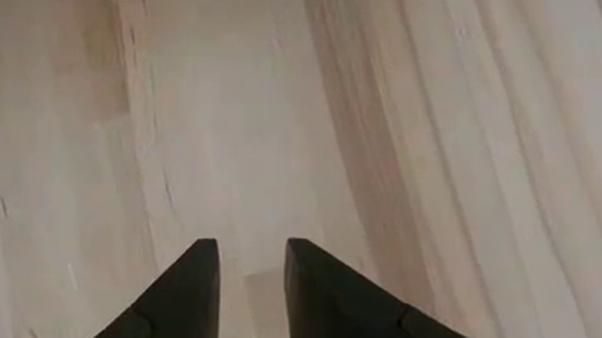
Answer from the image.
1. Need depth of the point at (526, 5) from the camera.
309 mm
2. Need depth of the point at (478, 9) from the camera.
309 mm
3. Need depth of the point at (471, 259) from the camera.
290 mm
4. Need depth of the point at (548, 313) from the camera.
286 mm
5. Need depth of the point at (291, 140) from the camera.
300 mm
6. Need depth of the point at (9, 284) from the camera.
289 mm
